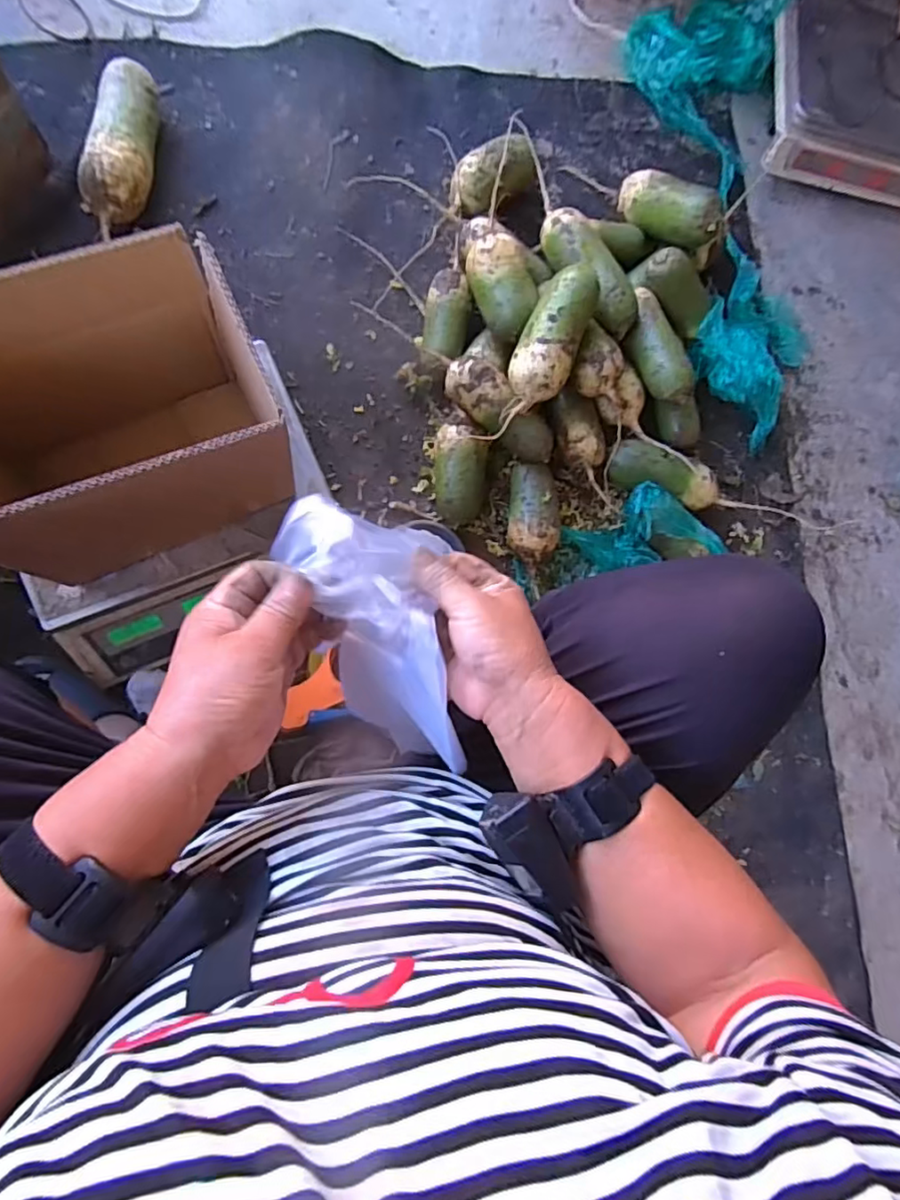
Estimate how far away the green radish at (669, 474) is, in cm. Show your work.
Endpoints: (610, 458), (718, 489)
Real span ≈ 16.6 cm
Apparent span = √((718 − 610)² + (489 − 458)²) = 112 px
Focal length ≈ 590 px
Depth = focal length × real span / apparent span = 590 × 16.6 / 112 = 87.4 cm
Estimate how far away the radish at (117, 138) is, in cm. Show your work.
Endpoints: (146, 68), (102, 238)
Real span ≈ 23.0 cm
Apparent span = √((146 − 102)² + (238 − 68)²) = 176 px
Depth = focal length × real span / apparent span = 590 × 23.0 / 176 = 77.1 cm
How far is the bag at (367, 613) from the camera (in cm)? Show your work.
Endpoints: (297, 501), (462, 774)
Real span ≈ 21.6 cm
Apparent span = √((462 − 297)² + (774 − 501)²) = 319 px
Depth = focal length × real span / apparent span = 590 × 21.6 / 319 = 39.9 cm
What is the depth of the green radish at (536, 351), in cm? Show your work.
Endpoints: (575, 264), (500, 438)
Real span ≈ 24.2 cm
Apparent span = √((575 − 500)² + (438 − 264)²) = 189 px
Depth = focal length × real span / apparent span = 590 × 24.2 / 189 = 75.5 cm
